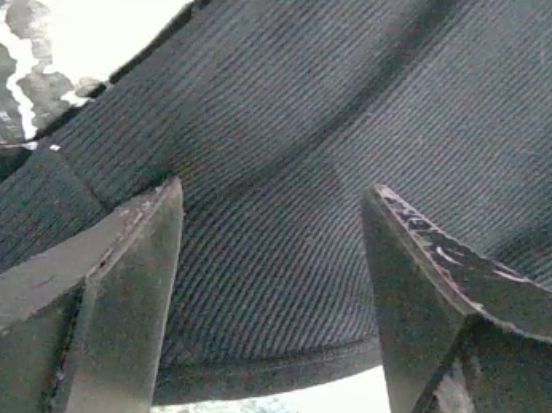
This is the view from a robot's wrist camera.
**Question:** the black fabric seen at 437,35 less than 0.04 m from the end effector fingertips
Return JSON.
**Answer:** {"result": false}

